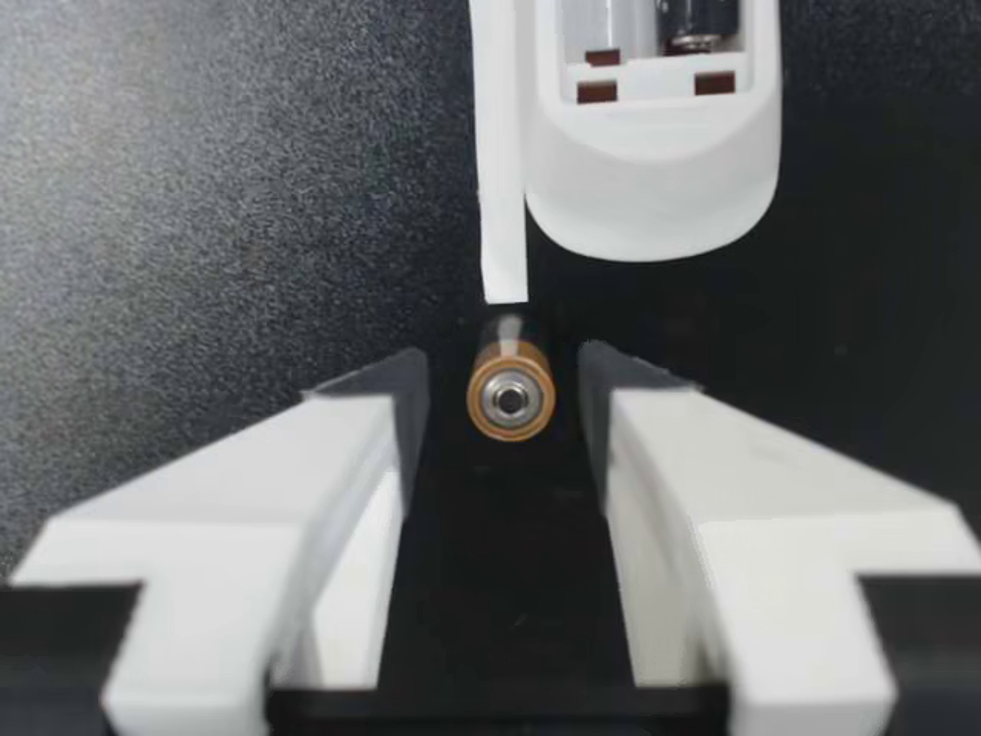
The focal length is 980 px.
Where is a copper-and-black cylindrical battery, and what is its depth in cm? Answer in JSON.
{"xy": [512, 387], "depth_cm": 15.7}
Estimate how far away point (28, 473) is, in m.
0.206
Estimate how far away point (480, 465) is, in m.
0.204
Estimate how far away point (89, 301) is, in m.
0.200
